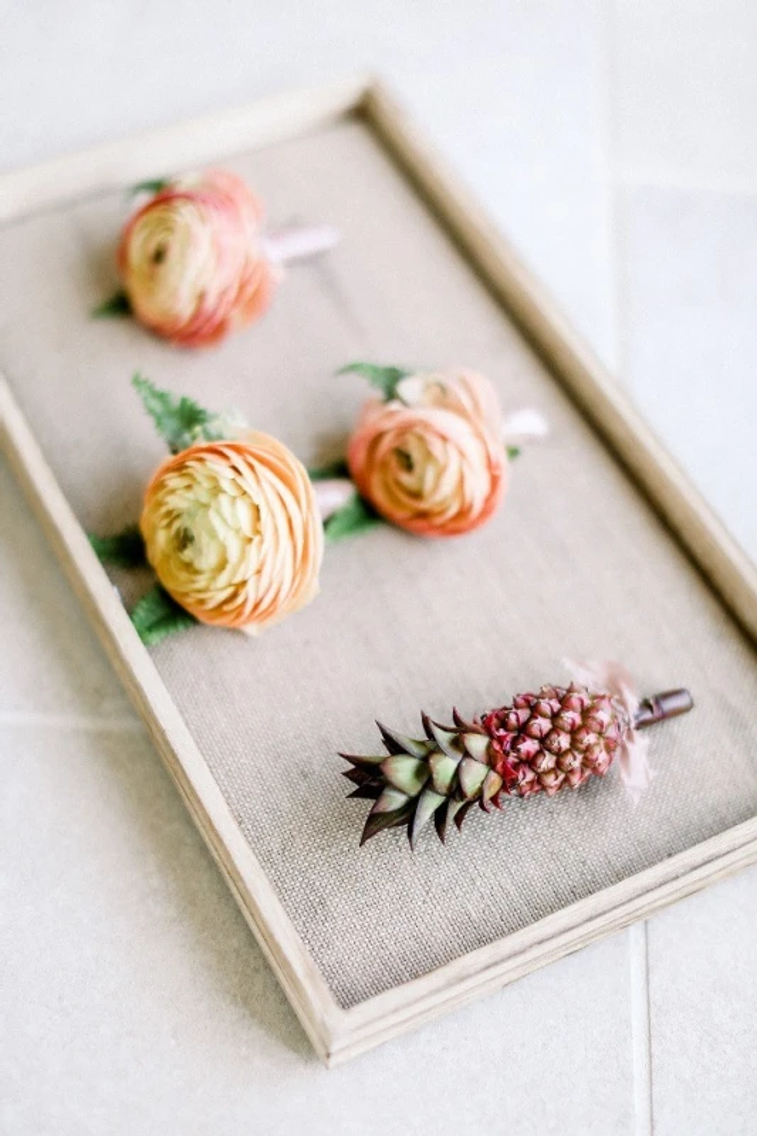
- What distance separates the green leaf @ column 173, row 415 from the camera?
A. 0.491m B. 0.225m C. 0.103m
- A
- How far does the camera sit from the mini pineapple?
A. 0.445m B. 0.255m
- A
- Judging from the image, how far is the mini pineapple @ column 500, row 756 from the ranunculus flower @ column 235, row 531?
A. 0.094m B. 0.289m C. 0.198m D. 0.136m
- A
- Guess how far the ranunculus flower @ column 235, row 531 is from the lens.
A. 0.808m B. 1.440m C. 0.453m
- C
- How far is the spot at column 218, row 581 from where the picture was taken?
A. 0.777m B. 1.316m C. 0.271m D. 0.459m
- D
